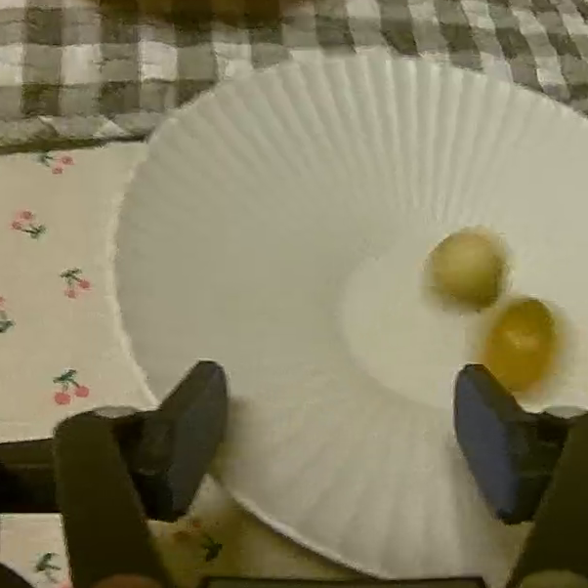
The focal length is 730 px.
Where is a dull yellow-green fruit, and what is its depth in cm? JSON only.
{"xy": [466, 268], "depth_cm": 23.9}
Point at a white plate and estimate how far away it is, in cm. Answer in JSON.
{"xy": [281, 219], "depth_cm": 24.5}
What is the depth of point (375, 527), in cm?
15.7
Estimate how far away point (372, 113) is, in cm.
28.0
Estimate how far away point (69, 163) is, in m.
0.265
